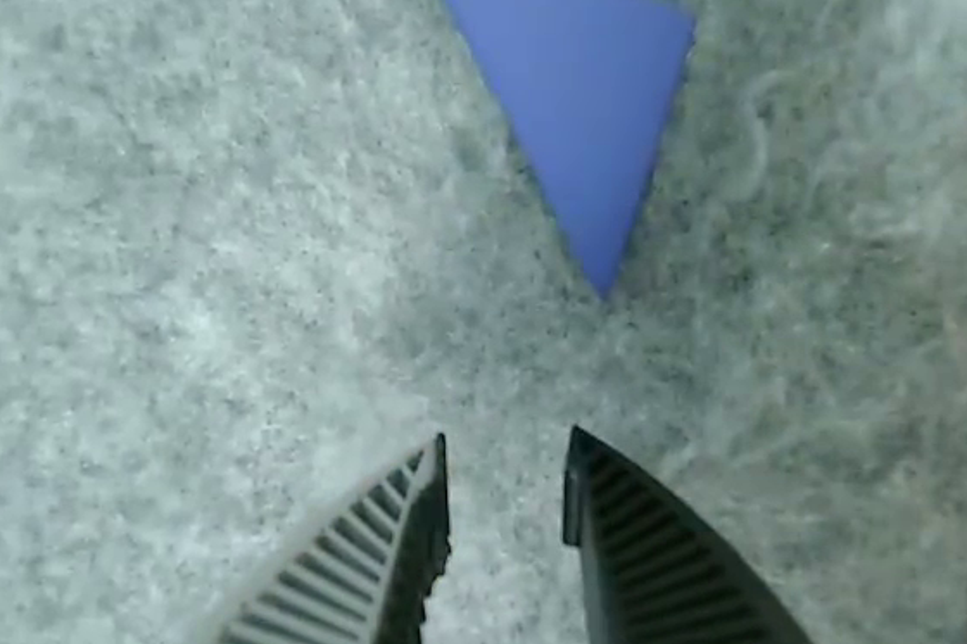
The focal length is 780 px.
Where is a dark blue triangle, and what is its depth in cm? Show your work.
Location: (574, 82)
Edges: (511, 124), (693, 32)
Span in the image = √((693 − 511)² + (124 − 32)²) = 204 px
Actual span ≈ 3.1 cm
Depth = focal length × actual span / span in the image = 780 × 3.1 / 204 = 11.9 cm
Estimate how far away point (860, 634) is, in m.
0.146
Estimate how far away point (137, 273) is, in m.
0.134
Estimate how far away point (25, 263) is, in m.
0.134
